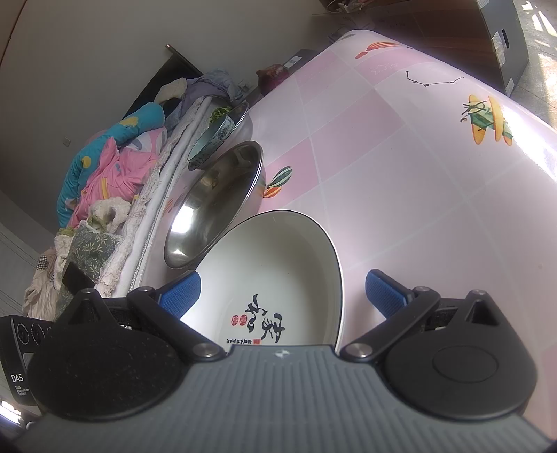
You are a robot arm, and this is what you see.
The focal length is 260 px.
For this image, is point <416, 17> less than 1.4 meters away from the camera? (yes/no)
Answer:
yes
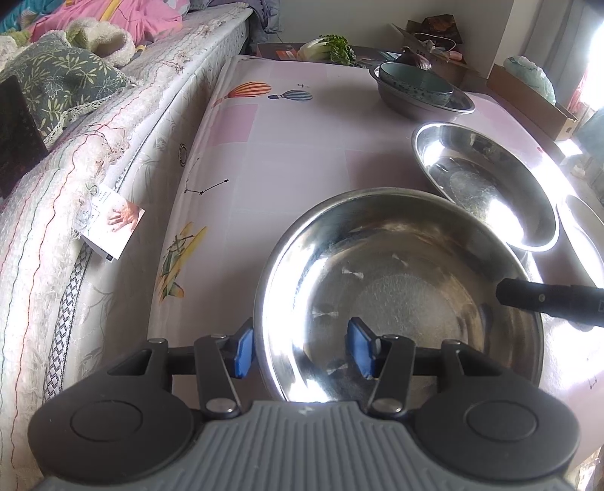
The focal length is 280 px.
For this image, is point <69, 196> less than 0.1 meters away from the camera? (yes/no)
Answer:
no
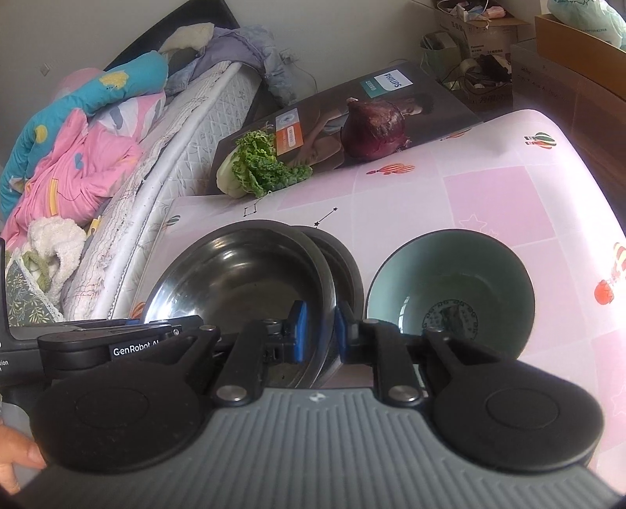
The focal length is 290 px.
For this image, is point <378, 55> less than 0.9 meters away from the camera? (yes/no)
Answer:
no
